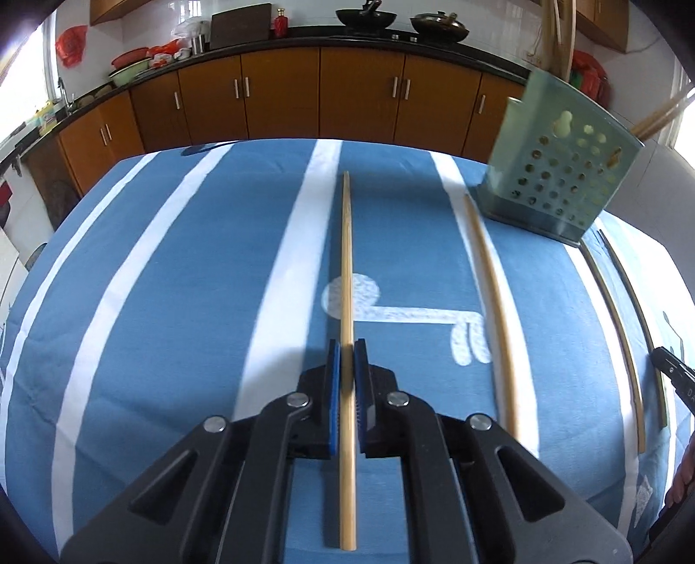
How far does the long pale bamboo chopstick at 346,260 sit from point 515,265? about 12.9 centimeters
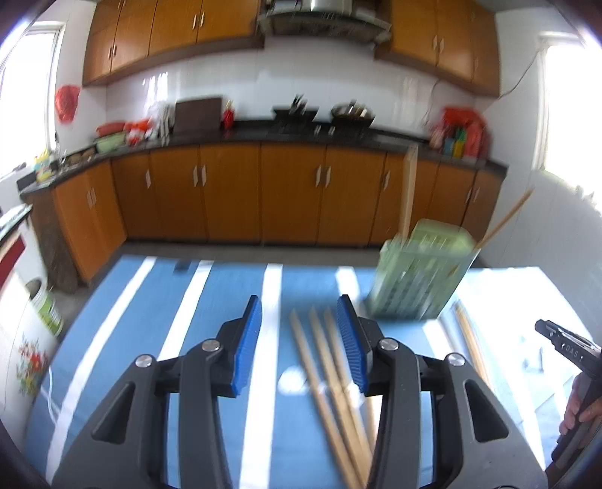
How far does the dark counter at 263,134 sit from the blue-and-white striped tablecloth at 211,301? about 123.0 centimeters
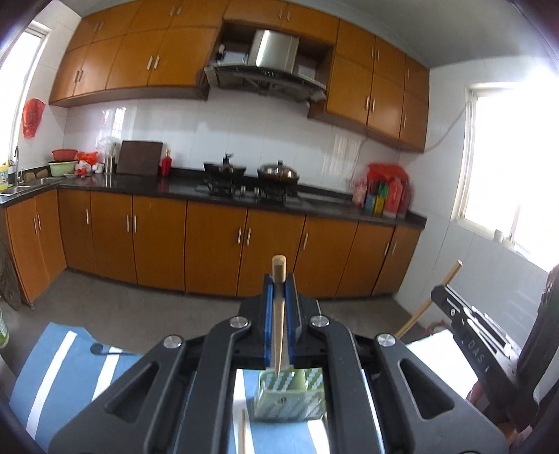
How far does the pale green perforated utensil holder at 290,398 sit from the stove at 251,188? about 137.1 centimeters
